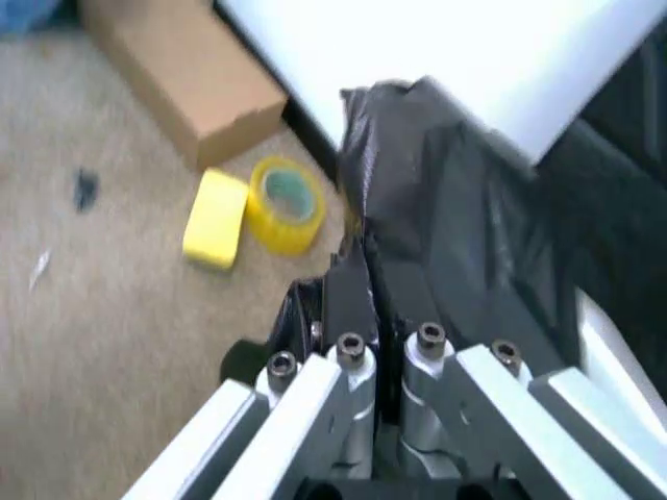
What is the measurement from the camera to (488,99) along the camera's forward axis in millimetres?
437

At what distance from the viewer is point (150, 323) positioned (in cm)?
39.2

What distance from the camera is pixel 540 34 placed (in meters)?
0.383

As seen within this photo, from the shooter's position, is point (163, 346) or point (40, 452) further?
point (163, 346)

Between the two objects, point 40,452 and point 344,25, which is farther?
point 344,25

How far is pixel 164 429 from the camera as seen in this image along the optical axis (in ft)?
1.137

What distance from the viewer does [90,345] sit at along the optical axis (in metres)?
0.354

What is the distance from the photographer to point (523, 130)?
422mm

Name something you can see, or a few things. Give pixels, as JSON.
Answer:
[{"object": "black film", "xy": [459, 228]}, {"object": "bin wall", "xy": [615, 349]}]

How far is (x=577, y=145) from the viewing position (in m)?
0.350

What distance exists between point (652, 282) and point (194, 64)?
65.7 centimetres

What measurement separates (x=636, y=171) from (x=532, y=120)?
4.54 inches

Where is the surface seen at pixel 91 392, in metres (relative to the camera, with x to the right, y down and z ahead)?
(-0.239, 0.105, 0.335)

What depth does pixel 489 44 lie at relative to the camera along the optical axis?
0.418 m

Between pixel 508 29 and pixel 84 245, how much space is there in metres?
0.541

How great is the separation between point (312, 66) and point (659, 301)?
0.542 meters

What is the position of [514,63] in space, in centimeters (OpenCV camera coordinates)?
(22.4, -17.2, 40.7)

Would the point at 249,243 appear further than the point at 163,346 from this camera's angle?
Yes
